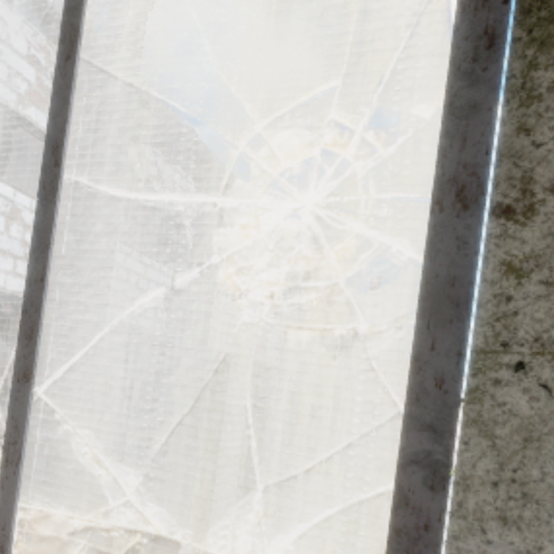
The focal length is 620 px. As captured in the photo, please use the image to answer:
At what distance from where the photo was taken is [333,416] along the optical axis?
35.5 m

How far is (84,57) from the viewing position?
129 cm

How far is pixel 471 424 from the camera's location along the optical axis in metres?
0.93

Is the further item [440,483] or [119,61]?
[119,61]

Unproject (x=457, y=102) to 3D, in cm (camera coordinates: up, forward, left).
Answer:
(25, 104, -25)

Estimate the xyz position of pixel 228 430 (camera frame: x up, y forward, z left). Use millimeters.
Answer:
(-4559, 17836, 1468)

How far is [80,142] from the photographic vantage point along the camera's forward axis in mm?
10317

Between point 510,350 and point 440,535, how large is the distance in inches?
11.0

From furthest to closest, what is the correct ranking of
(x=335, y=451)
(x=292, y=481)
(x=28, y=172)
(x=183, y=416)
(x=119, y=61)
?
(x=335, y=451), (x=292, y=481), (x=28, y=172), (x=183, y=416), (x=119, y=61)

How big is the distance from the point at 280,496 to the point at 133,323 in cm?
1108

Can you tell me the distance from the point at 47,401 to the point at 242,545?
41.3 feet

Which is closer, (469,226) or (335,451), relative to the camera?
(469,226)

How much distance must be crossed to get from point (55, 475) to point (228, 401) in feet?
32.3

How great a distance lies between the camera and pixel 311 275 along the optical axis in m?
22.0

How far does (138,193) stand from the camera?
12.2 metres

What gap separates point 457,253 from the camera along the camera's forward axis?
3.24 ft

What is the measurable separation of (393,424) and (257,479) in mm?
30569

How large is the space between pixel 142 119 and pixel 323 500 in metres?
26.3

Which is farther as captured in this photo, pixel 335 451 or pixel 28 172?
pixel 335 451

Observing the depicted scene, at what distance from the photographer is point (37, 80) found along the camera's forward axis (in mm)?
9240

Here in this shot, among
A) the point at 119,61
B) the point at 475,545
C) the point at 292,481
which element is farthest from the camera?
the point at 292,481

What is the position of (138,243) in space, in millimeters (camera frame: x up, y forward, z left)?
(1236, 24990, 5670)

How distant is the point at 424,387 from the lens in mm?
955
